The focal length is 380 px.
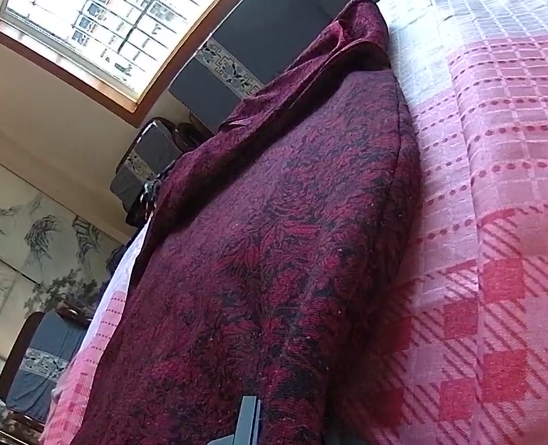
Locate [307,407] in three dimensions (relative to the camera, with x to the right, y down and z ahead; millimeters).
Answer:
(9, 47, 89)

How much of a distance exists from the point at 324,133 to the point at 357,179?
88 millimetres

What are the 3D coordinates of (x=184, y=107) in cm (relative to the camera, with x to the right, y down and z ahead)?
(-44.3, -59.6, 184.9)

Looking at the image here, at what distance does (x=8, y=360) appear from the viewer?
1.506m

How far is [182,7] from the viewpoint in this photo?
1752 mm

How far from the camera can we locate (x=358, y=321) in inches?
4.68

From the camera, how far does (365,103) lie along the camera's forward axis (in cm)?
21.7

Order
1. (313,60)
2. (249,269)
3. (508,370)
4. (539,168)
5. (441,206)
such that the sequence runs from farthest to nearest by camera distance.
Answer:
(313,60) > (249,269) > (441,206) > (539,168) > (508,370)

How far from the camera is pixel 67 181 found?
2.221 metres

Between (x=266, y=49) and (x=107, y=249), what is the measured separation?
5.323 ft

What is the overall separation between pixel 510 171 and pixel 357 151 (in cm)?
8.0

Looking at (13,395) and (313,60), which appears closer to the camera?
(313,60)

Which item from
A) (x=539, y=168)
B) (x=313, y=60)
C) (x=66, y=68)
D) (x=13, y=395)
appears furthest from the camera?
(x=66, y=68)

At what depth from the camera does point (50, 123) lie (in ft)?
6.483

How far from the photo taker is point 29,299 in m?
1.961

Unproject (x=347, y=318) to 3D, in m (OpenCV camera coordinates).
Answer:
(0.023, 0.029, 0.114)

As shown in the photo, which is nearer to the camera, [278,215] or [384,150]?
[384,150]

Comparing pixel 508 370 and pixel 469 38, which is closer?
pixel 508 370

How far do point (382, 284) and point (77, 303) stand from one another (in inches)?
94.70

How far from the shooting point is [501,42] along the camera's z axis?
0.534ft

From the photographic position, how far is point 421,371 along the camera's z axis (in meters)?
0.102

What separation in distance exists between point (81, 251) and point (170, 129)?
1031 mm

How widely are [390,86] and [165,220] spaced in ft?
1.053
